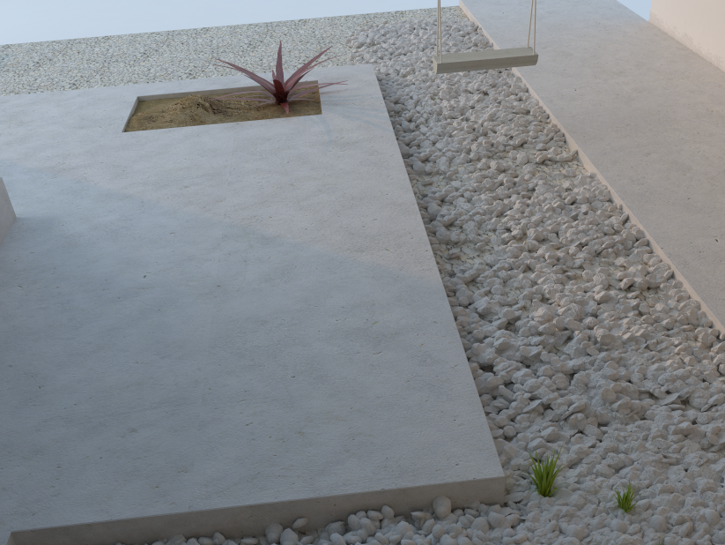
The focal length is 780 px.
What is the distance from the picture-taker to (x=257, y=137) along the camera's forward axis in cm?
385

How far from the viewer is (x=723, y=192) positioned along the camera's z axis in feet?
10.4

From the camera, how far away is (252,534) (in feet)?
6.21

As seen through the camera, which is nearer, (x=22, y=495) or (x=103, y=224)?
(x=22, y=495)

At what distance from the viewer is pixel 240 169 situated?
3.53m

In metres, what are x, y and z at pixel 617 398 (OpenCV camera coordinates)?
(0.73, 0.36, 2.19)

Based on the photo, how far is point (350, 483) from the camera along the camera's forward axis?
6.16 ft

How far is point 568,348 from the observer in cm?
242

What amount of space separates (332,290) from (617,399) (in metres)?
0.99

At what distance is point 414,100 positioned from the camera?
4.37 metres

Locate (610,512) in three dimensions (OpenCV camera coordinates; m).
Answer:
(0.60, 0.59, 1.85)

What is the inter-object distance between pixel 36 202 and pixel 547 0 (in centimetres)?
416

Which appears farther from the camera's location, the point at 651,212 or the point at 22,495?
the point at 651,212

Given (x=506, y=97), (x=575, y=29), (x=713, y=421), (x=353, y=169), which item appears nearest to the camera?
(x=713, y=421)

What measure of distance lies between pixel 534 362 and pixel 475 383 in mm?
217

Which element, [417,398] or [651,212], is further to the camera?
[651,212]

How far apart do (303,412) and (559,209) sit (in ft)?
5.16

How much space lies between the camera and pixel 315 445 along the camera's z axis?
1997 millimetres

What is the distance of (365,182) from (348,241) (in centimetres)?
51

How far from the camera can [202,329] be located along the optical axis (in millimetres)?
2484

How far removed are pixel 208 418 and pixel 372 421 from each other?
45 cm

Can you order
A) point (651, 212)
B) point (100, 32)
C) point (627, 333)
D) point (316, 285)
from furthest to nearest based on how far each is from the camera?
1. point (100, 32)
2. point (651, 212)
3. point (316, 285)
4. point (627, 333)

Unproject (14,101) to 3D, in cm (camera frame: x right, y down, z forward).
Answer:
(-198, -96, 454)
